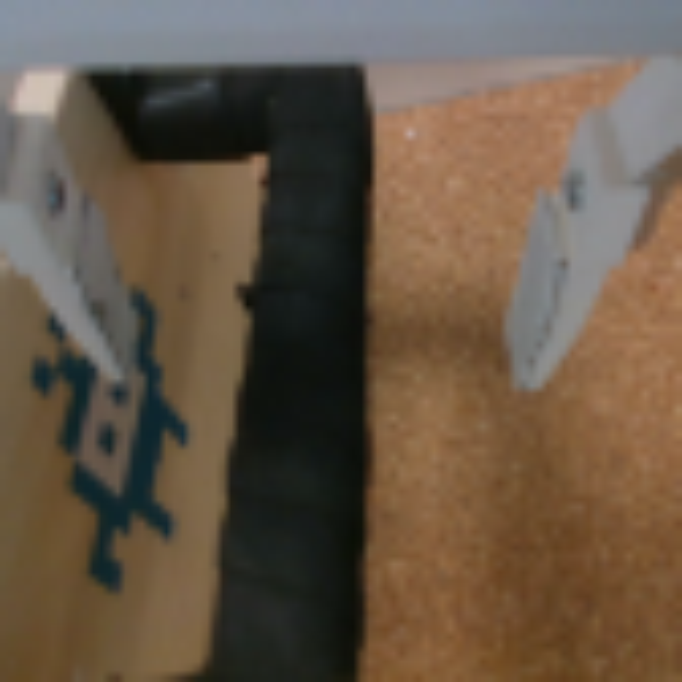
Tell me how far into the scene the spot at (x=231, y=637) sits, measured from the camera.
0.150 metres.
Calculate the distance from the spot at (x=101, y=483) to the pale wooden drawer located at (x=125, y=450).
0.015 metres.
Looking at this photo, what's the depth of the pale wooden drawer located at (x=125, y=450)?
0.233 metres.
